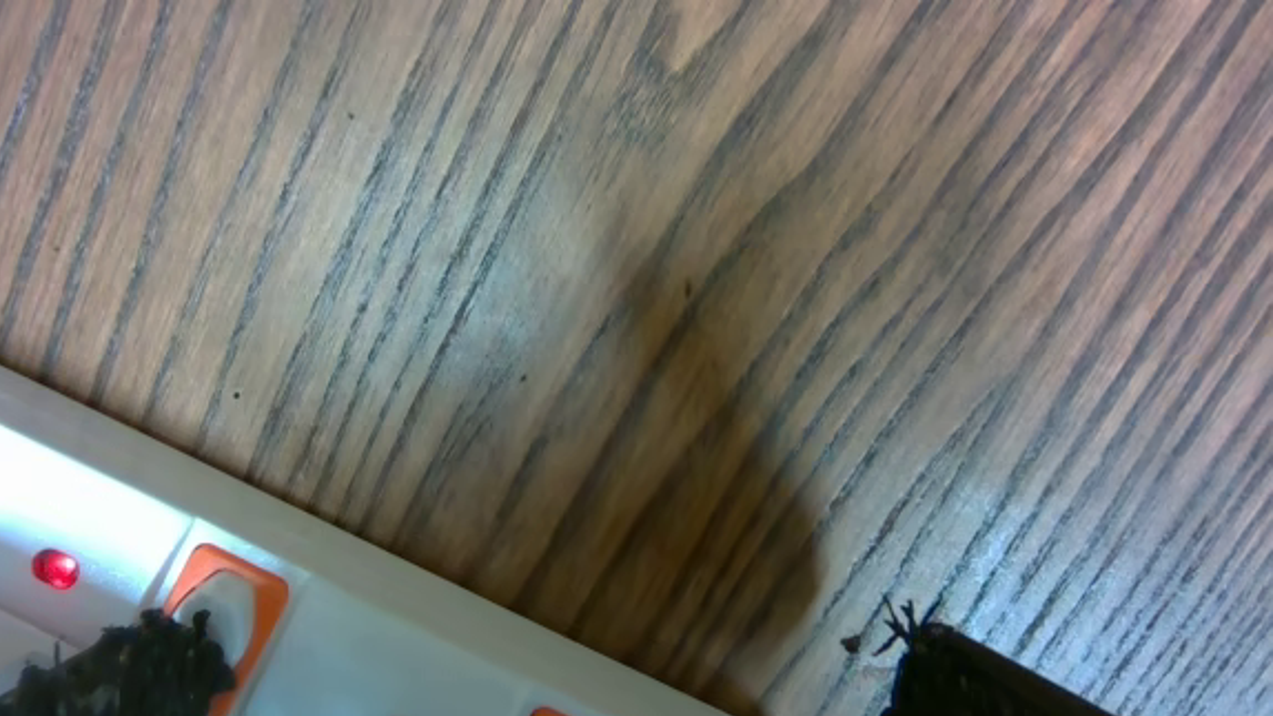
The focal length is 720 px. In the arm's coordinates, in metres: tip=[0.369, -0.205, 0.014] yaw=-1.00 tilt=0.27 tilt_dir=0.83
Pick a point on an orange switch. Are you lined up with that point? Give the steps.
Orange switch: at (218, 610)
Going straight down, the gripper lands at: (567, 582)
Offset right in the image ~ -0.048 m
Offset up in the image ~ 0.002 m
Image right, in the arm's axes = (cos(yaw), sin(yaw)) = (cos(-1.00), sin(-1.00)) = (0.540, -0.841)
Image up, in the arm's axes = (-sin(yaw), cos(yaw)) = (0.841, 0.540)
Move = offset right * image right + offset up * image up = -0.048 * (0.540, -0.841) + 0.002 * (0.841, 0.540) = (-0.024, 0.041) m
Goal = tip + move = (0.369, -0.205) + (-0.024, 0.041) = (0.345, -0.164) m
Length of the move = sqrt((-0.024)**2 + 0.041**2) = 0.048 m
Lined up (within 0.02 m)? 0.048 >= 0.02, so no
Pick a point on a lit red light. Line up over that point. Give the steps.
Lit red light: at (54, 570)
Going straight down, the gripper lands at: (567, 582)
Offset right in the image ~ -0.071 m
Offset up in the image ~ 0.008 m
Image right, in the arm's axes = (cos(yaw), sin(yaw)) = (cos(-1.00), sin(-1.00)) = (0.540, -0.841)
Image up, in the arm's axes = (-sin(yaw), cos(yaw)) = (0.841, 0.540)
Move = offset right * image right + offset up * image up = -0.071 * (0.540, -0.841) + 0.008 * (0.841, 0.540) = (-0.032, 0.064) m
Goal = tip + move = (0.369, -0.205) + (-0.032, 0.064) = (0.337, -0.141) m
Length of the move = sqrt((-0.032)**2 + 0.064**2) = 0.072 m
Already lined up (within 0.02 m)? 0.072 >= 0.02, so no
